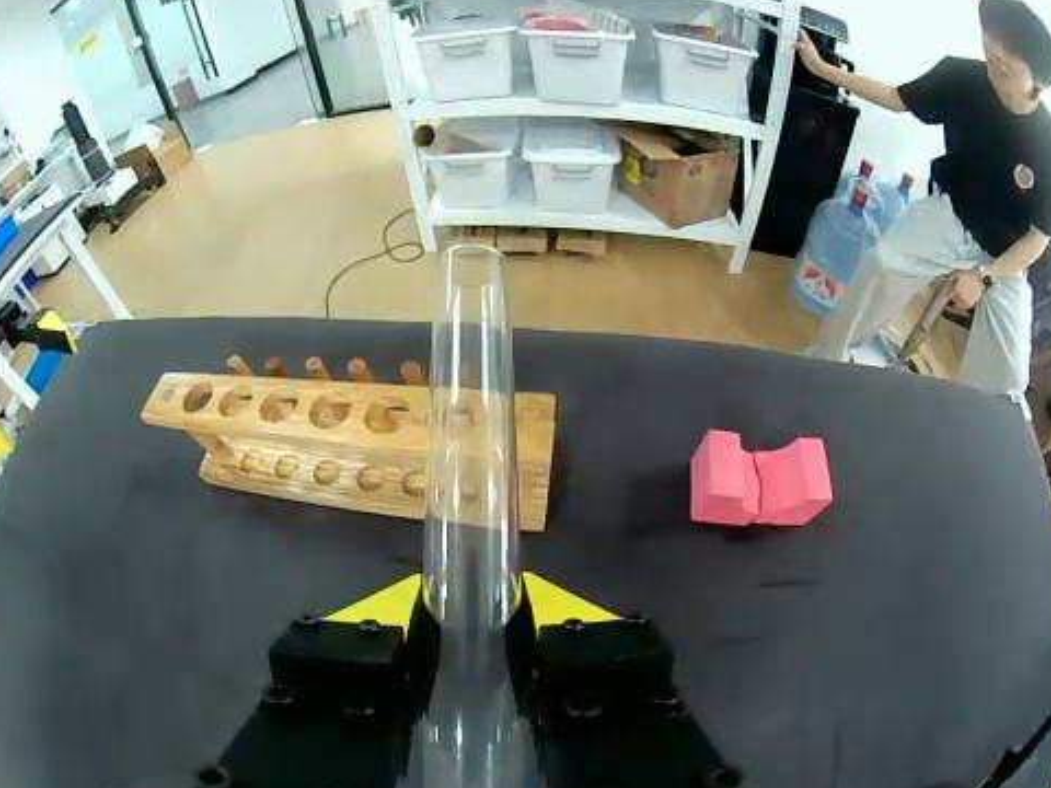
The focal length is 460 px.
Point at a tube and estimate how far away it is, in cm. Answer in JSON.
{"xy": [474, 732], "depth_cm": 8.5}
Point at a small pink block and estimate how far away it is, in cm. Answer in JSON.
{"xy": [793, 476], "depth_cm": 22.4}
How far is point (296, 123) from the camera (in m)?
2.89
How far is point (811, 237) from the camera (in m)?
1.21
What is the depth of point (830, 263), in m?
1.16
